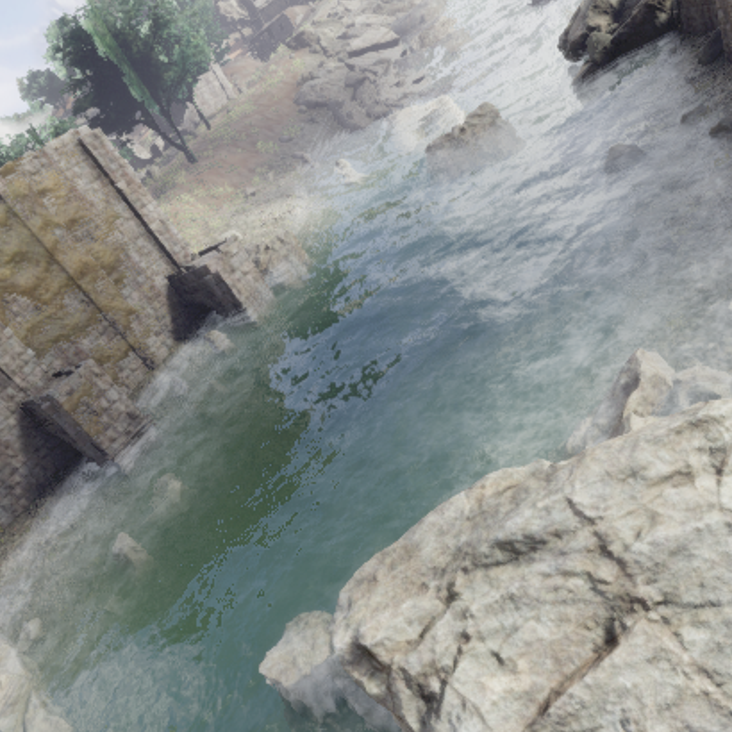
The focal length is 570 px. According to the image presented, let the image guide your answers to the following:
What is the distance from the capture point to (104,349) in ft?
80.1

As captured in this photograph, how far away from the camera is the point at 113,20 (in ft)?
141

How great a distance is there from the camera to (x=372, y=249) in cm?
2691

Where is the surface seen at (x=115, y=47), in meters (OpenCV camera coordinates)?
(-17.81, -22.22, 42.44)

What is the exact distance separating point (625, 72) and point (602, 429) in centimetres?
2034

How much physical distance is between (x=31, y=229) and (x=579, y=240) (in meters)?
20.3

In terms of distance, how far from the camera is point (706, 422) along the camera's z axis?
702 cm

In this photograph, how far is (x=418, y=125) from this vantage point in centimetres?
3644

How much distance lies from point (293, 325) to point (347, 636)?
18364 millimetres

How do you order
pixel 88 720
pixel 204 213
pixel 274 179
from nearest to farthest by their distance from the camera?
pixel 88 720 → pixel 204 213 → pixel 274 179

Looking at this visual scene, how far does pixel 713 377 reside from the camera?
404 inches

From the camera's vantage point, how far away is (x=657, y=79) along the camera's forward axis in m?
21.7

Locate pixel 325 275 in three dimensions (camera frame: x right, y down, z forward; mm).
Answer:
(-1895, -4009, 26930)

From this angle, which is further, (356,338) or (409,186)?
(409,186)

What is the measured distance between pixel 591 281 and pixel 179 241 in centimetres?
1997

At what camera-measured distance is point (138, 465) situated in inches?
818

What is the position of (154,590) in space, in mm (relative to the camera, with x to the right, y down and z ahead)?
(-5939, 6316, 15209)

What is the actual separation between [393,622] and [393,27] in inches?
2857

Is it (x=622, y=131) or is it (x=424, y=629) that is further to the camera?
(x=622, y=131)

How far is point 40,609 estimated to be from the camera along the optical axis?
16.2 m

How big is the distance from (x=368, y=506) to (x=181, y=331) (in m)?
17.1

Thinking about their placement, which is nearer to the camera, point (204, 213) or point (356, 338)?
point (356, 338)

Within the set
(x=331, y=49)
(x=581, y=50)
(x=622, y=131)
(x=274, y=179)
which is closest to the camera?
(x=622, y=131)
